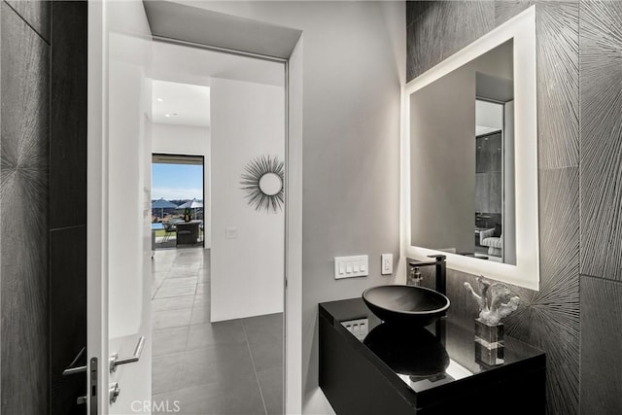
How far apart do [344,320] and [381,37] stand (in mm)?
1546

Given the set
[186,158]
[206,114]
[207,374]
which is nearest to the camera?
[207,374]

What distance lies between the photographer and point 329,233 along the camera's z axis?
1.52 metres

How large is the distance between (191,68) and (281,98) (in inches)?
41.8

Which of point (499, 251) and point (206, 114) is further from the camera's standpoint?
point (206, 114)

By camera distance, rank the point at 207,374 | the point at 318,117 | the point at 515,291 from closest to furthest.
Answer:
the point at 515,291 < the point at 318,117 < the point at 207,374

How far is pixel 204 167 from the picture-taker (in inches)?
313

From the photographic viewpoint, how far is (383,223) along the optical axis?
164 centimetres

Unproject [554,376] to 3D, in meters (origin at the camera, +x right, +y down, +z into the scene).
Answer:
(0.83, 0.58, 0.98)

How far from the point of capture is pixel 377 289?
4.57 feet

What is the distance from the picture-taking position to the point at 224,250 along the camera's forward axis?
3.43 m

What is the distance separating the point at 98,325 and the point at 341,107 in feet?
4.48

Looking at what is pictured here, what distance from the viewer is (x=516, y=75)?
111cm

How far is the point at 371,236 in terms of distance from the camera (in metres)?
1.61

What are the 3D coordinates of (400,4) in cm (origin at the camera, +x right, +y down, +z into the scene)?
(53, -120, 170)

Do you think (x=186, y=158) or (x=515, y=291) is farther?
(x=186, y=158)

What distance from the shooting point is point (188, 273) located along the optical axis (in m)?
5.21

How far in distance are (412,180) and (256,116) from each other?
99.2 inches

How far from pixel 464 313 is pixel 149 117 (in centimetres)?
181

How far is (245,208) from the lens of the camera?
11.7 ft

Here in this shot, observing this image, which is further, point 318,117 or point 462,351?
point 318,117

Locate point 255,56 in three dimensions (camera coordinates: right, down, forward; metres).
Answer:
(-0.33, -0.89, 1.71)

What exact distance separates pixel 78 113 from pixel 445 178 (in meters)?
1.60
